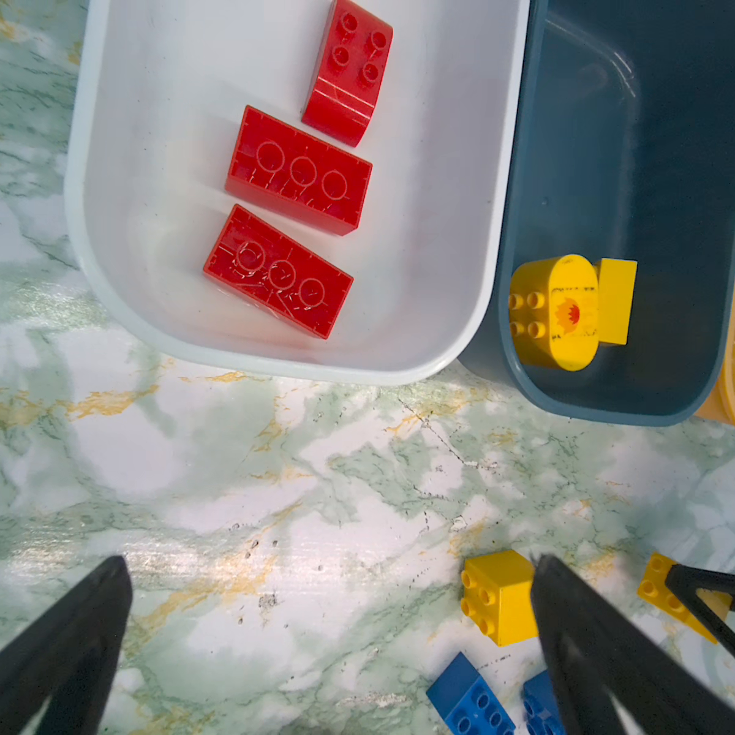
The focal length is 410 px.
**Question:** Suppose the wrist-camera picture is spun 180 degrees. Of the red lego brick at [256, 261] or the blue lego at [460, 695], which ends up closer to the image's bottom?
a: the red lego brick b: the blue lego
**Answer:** a

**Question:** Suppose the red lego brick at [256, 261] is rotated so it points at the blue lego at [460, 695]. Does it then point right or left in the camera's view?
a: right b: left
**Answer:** a

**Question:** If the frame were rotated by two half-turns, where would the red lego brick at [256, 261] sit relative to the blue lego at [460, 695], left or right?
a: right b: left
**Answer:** b

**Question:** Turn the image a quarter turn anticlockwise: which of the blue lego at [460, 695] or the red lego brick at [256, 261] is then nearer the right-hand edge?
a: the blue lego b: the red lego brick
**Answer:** a

